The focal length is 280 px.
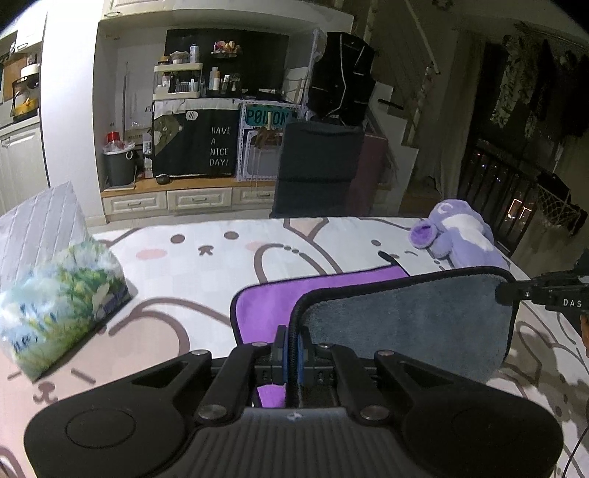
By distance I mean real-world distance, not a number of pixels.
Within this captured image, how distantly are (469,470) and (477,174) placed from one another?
326.7cm

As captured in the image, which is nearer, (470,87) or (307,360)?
(307,360)

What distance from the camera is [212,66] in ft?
4.767

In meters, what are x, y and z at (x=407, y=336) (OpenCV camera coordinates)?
(0.089, 0.053, 0.197)

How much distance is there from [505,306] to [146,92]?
240.0 centimetres

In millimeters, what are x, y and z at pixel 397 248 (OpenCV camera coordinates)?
(199, -39, 499)

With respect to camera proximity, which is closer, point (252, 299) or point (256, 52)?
point (252, 299)

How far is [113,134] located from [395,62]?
221.3 cm

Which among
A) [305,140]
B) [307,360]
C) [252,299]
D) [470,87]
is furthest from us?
[470,87]

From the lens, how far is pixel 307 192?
3.915 ft

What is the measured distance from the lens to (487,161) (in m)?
2.233

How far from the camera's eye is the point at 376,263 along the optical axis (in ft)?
1.462

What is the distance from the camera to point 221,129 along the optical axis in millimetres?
1685

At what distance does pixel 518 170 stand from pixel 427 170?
1105 mm

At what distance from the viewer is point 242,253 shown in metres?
0.411

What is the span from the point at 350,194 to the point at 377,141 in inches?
18.27

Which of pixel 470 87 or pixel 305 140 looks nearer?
pixel 305 140

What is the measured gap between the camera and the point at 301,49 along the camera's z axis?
1536 millimetres

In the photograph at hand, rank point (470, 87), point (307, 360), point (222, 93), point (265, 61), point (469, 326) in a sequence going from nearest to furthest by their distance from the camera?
point (307, 360) < point (469, 326) < point (222, 93) < point (265, 61) < point (470, 87)

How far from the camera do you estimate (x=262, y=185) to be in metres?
1.980

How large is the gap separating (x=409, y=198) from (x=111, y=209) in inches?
105.43

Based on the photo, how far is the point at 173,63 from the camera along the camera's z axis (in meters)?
1.310

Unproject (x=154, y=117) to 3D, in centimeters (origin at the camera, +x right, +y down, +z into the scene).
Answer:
(-93.5, -102.1, 148.0)
